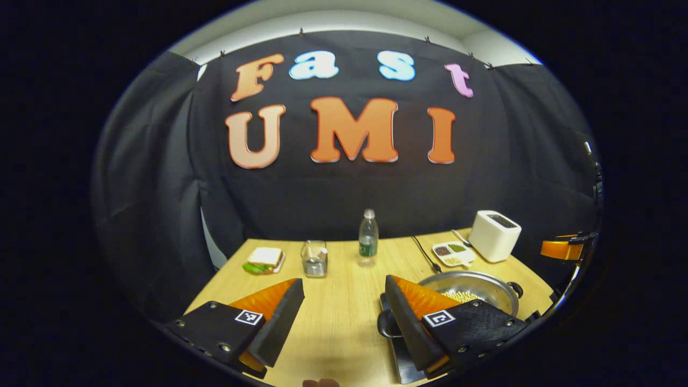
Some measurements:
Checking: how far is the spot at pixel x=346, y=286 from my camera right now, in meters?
Somewhere near 0.447 m.
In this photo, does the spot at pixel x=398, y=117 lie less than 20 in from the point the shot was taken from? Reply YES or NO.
NO
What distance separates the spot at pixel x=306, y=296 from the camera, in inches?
It's about 15.8 in away.
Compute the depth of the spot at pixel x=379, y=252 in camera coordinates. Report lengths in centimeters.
About 61.4 cm from the camera.
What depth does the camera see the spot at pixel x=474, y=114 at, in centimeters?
The camera is 58.7 cm from the spot at pixel x=474, y=114.
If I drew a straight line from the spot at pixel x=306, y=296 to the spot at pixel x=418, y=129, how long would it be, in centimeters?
Estimated: 79.9 cm.
